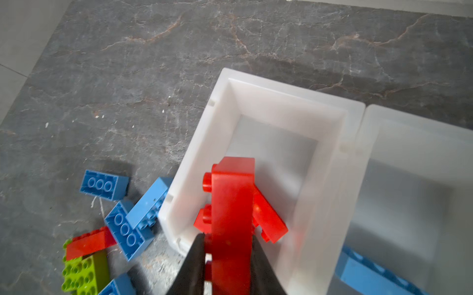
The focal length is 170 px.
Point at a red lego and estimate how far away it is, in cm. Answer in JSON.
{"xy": [97, 240], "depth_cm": 20.8}
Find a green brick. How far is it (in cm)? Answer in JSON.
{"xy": [86, 273], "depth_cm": 21.6}
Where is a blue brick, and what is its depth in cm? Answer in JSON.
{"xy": [106, 185], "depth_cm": 23.6}
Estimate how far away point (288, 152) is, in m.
0.20
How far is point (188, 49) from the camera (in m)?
0.28
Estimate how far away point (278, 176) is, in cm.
19.5
